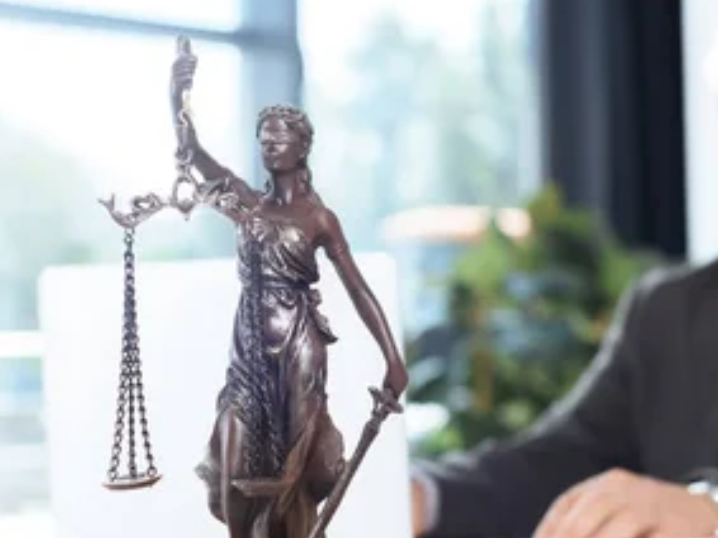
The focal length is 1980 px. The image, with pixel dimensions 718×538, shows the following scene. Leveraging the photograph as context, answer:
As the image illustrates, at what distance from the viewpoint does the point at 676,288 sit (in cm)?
263

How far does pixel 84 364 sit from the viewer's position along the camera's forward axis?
1.55m

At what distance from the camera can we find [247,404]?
42.6 inches

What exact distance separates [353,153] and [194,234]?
1.83ft

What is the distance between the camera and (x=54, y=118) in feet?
13.4

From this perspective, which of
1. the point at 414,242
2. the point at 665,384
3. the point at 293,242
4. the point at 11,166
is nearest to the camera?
the point at 293,242

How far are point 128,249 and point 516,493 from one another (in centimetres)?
111

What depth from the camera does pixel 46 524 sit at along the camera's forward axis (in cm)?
215

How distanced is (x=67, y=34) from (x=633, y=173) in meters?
1.77

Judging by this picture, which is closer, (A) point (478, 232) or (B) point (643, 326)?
(B) point (643, 326)

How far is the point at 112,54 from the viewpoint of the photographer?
13.7ft

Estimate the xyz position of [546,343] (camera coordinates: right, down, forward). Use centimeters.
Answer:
(42, 17, 440)

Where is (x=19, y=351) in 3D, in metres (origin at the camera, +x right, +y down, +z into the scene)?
(-0.69, 0.17, 4.02)

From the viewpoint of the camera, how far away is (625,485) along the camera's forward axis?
168cm

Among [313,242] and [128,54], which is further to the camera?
[128,54]

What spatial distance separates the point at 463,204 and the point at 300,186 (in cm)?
388

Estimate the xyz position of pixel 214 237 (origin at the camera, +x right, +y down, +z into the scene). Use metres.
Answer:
(-0.32, -0.07, 4.35)

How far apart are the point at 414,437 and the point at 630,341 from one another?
208 centimetres

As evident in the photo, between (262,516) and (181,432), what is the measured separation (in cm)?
38

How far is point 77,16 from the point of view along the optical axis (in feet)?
13.4

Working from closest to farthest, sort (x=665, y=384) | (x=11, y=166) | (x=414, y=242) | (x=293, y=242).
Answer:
(x=293, y=242) < (x=665, y=384) < (x=11, y=166) < (x=414, y=242)

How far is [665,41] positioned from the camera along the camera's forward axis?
17.5ft

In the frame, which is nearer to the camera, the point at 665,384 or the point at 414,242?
the point at 665,384
